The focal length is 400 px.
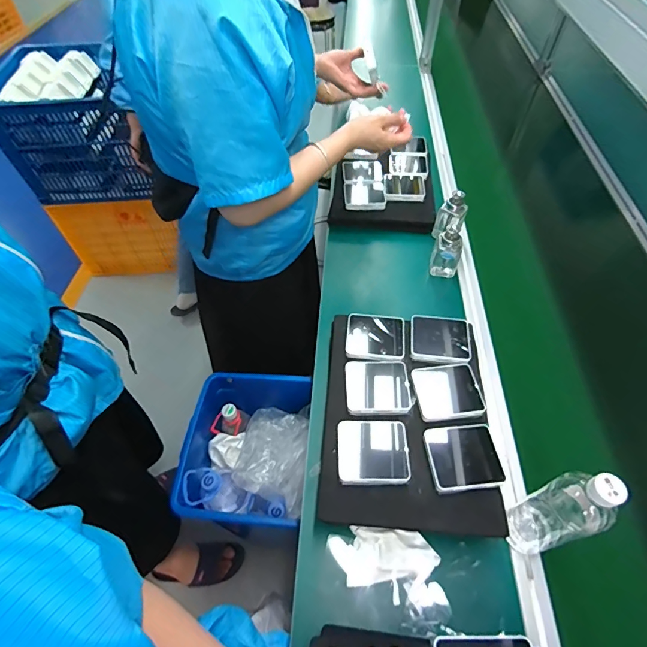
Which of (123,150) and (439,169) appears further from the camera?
(123,150)

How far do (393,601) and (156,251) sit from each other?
5.898 ft

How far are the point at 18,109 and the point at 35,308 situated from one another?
4.444ft

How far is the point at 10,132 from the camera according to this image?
1.424 metres

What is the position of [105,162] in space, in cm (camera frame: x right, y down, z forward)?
(-87.3, -64.3, 158.7)

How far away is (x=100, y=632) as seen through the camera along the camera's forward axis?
0.635ft

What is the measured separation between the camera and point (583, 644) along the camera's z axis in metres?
0.686

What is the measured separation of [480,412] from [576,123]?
1.303 meters

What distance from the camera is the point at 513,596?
53.8cm

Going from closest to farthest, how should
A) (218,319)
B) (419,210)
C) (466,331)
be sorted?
(466,331) → (419,210) → (218,319)

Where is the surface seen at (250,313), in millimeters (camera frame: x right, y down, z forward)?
(-211, -30, 1151)

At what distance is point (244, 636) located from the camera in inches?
19.68

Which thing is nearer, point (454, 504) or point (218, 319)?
point (454, 504)

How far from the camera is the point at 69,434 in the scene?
1.555 feet

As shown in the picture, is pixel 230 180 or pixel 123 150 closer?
pixel 230 180

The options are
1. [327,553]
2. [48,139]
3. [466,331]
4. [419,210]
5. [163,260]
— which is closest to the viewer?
[327,553]

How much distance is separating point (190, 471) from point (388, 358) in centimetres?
47.6

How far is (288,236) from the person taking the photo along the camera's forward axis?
2.647ft

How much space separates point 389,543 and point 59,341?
52.7cm

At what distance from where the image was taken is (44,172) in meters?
1.569

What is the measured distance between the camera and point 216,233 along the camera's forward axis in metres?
0.777

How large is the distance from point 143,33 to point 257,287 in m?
0.686

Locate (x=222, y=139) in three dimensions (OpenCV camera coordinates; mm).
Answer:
(-137, -250, 540)
